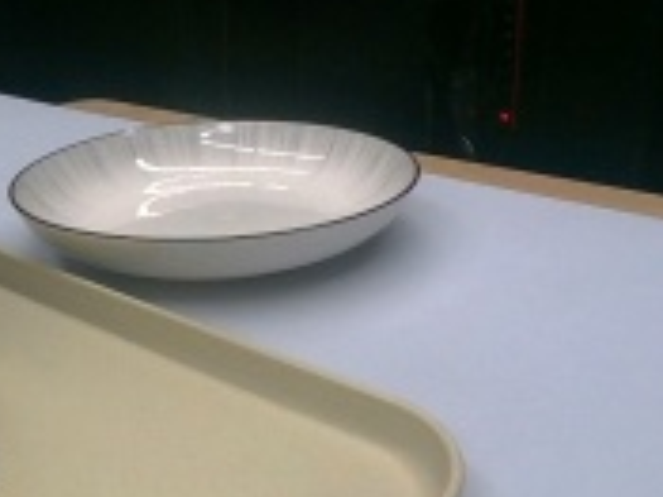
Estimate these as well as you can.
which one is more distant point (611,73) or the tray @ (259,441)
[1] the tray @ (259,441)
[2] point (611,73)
2
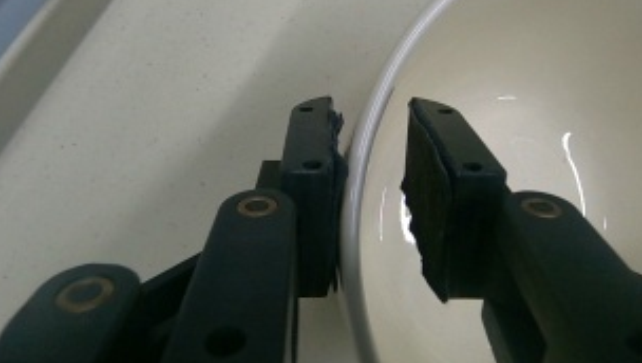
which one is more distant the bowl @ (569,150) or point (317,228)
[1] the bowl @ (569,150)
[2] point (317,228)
1
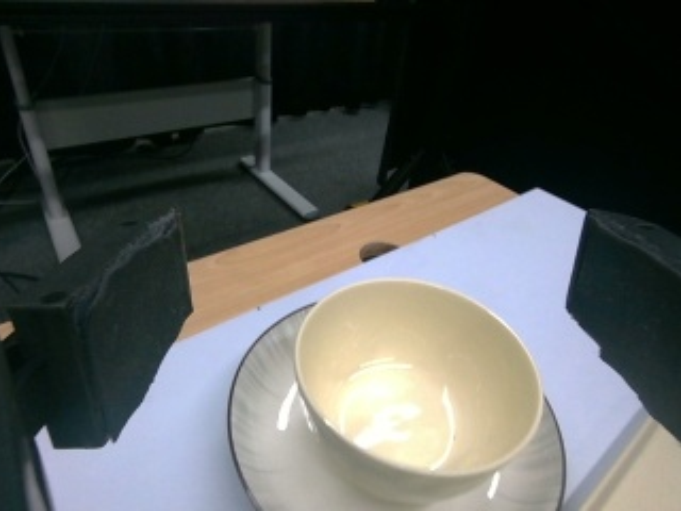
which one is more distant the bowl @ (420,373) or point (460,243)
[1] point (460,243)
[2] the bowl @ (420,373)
1
